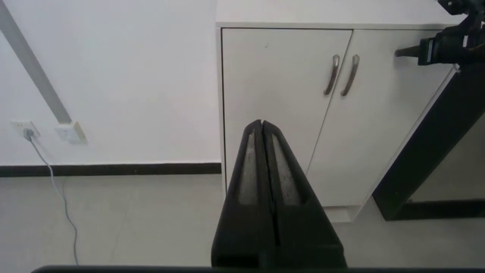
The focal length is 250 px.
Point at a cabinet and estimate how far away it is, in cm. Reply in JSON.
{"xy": [288, 90], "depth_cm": 60.3}
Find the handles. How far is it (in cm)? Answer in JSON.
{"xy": [352, 76], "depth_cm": 58.6}
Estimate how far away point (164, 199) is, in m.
1.193
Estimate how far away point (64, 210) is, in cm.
114.0
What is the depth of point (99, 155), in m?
1.182
